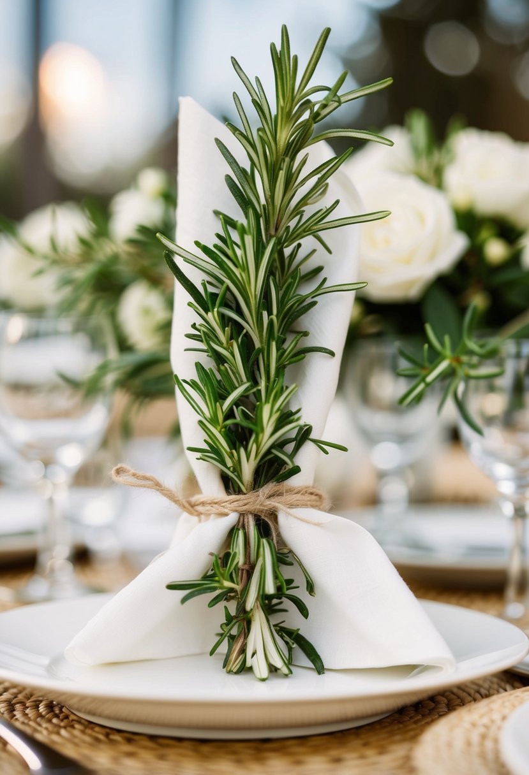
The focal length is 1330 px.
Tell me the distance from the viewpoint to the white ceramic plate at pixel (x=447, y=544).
That's 0.867 metres.

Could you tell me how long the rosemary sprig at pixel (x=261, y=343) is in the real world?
About 0.267 metres, I think.

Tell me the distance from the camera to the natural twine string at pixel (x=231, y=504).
Close to 0.550 metres.

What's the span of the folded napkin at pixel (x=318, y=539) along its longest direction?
Approximately 0.224 metres.

